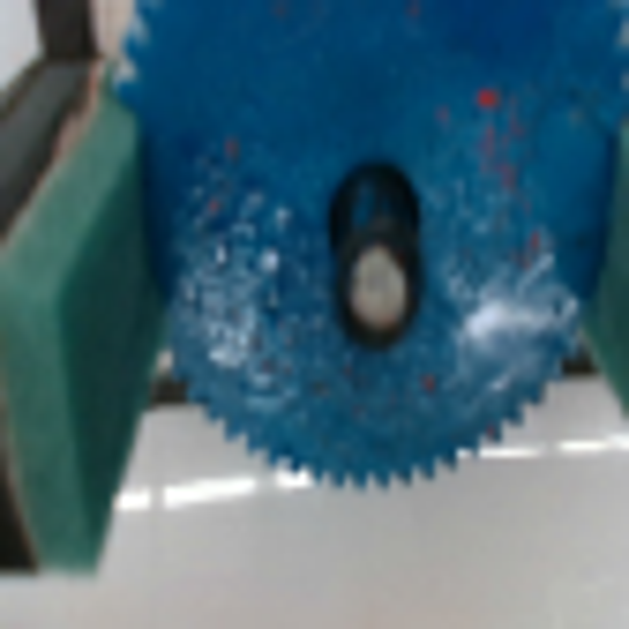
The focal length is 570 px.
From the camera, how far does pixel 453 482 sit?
45.0 cm

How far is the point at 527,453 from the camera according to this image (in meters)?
0.45

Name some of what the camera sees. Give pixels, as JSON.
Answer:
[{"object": "blue gear", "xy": [265, 228]}]

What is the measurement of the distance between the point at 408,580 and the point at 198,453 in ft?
0.67

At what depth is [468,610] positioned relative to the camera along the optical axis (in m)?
0.46

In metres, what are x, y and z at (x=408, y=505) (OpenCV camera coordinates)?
(0.074, 0.155, 0.446)

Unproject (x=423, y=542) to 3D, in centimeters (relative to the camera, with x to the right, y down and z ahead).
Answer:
(8.7, 18.8, 44.6)

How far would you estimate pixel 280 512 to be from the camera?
44.1cm

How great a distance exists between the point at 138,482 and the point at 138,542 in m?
0.05

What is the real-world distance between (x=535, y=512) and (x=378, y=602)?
0.507 ft

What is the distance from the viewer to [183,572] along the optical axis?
1.461 ft

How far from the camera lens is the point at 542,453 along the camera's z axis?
1.474 ft

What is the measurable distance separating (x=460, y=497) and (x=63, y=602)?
362 millimetres

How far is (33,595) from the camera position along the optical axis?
45.0 centimetres

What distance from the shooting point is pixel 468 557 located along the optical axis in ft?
1.48
